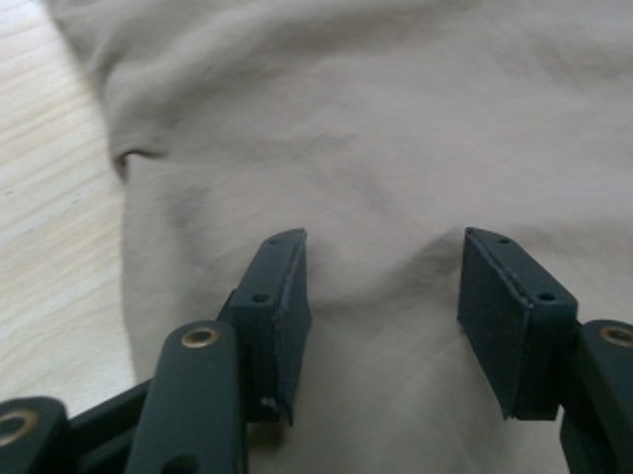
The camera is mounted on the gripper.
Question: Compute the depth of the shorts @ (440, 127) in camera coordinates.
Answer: Around 12.7 centimeters.

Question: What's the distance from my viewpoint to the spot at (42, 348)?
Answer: Estimated at 11.0 centimeters.

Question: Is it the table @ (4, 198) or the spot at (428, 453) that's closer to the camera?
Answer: The closer one is the spot at (428, 453).

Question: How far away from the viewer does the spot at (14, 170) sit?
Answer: Its depth is about 13.0 centimeters.

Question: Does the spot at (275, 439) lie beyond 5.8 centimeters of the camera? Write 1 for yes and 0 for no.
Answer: 1

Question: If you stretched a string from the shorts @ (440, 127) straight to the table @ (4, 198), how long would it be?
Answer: The distance is about 12.7 centimeters.

